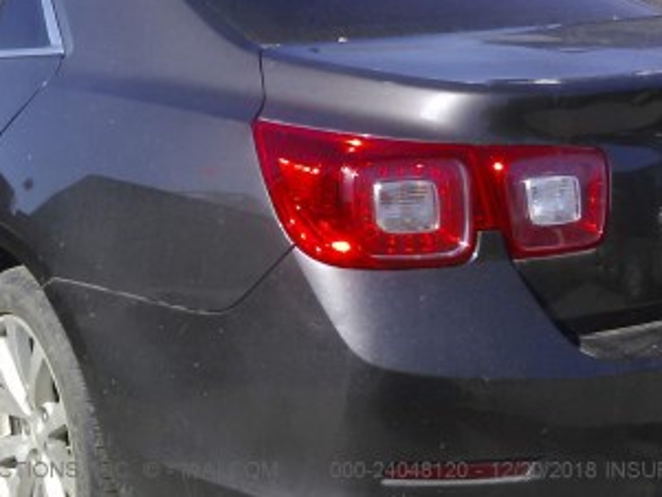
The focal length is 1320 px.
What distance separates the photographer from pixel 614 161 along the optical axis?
8.19 feet

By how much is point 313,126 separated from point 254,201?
0.18 m

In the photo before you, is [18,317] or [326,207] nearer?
[326,207]

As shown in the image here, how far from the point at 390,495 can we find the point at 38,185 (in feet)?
3.59

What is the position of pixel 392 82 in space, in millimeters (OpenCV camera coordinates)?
(114, -308, 2447)

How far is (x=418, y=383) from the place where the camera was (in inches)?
92.0

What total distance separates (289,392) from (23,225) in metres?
0.89

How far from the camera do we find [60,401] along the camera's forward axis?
9.74 feet

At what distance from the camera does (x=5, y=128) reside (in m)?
3.11

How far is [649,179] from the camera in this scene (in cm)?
253

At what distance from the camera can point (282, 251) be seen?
2.41 metres

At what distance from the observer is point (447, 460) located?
2393mm

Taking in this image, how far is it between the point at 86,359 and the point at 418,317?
0.81m

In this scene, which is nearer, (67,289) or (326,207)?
(326,207)

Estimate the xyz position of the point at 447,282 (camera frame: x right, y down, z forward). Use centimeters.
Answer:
(21, 6, 237)

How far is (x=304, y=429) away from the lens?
2.41 m

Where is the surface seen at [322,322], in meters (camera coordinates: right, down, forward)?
(-0.02, 0.13, 2.36)

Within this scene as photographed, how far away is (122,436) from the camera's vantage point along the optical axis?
108 inches

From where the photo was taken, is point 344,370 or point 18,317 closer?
point 344,370

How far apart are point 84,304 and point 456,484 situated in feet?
2.91

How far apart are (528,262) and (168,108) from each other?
81cm
